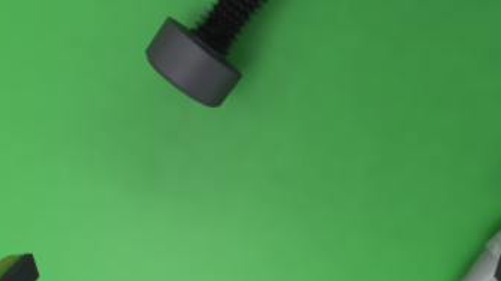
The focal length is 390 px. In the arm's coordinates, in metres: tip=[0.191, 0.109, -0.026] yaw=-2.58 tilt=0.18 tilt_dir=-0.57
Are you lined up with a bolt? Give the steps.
Bolt: pixel (223, 21)
Spot straight below the gripper: (276, 216)
Gap right in the picture ~ -0.013 m
Gap up in the picture ~ 0.055 m
Picture right, in the arm's axes = (cos(yaw), sin(yaw)) = (cos(-2.58), sin(-2.58)) = (-0.846, -0.533)
Picture up, in the arm's axes = (-sin(yaw), cos(yaw)) = (0.533, -0.846)
Move = gap right * picture right + gap up * picture up = -0.013 * (-0.846, -0.533) + 0.055 * (0.533, -0.846) = (0.040, -0.040) m
Goal = tip + move = (0.191, 0.109) + (0.040, -0.040) = (0.231, 0.069) m
Length of the move = sqrt(0.040**2 + (-0.040)**2) = 0.057 m
Lined up (within 0.02 m)? 0.057 >= 0.02, so no
